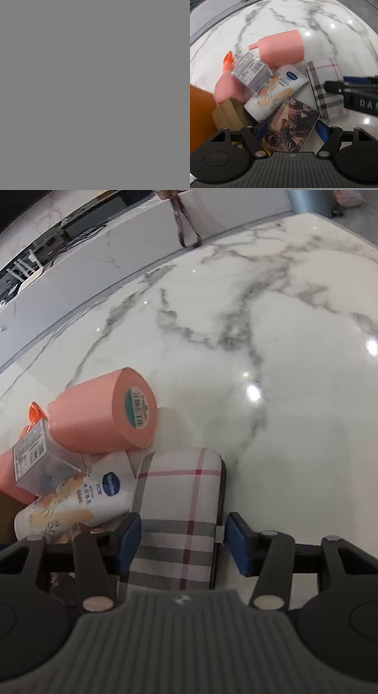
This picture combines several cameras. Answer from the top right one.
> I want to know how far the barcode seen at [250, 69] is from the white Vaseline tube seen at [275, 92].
53 millimetres
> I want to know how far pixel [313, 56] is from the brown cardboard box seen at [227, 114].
183 millimetres
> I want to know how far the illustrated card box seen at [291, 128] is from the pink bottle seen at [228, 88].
111 millimetres
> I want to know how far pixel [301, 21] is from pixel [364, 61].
182 millimetres
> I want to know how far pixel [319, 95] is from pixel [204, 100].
198 millimetres
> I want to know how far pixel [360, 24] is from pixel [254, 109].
375 millimetres
